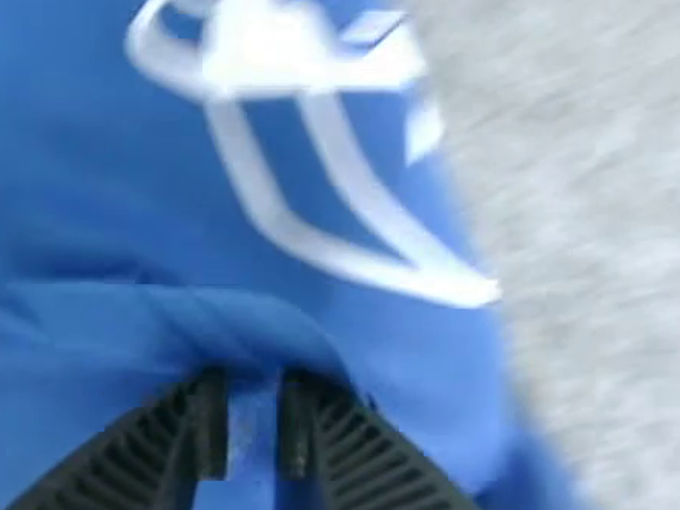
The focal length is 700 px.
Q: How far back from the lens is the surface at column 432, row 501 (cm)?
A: Around 9.3 cm.
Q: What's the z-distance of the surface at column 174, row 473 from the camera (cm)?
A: Around 10.0 cm.
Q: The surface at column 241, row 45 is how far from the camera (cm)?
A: Around 15.0 cm.
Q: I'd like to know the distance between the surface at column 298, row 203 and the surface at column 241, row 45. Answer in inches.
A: Around 1.4 in.
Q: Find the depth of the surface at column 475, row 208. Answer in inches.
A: Around 7.1 in.
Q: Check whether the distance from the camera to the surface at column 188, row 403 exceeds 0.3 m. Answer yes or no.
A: No.
